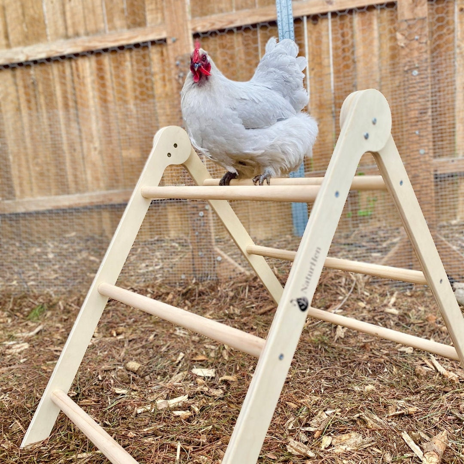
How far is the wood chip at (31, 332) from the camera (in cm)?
185.4
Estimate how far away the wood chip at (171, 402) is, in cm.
127.5
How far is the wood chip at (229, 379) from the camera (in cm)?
138.1
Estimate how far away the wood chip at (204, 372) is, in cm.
143.8
